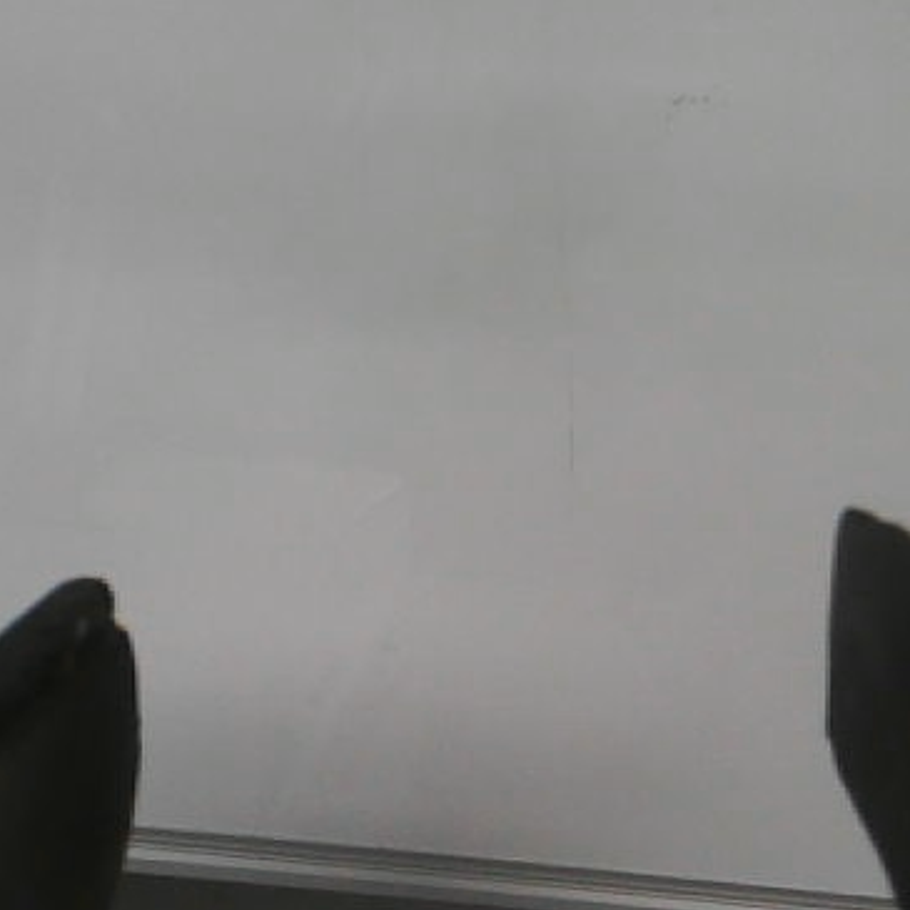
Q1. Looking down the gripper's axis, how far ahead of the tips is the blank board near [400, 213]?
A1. 0.202 m

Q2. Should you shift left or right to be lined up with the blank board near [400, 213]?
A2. Left

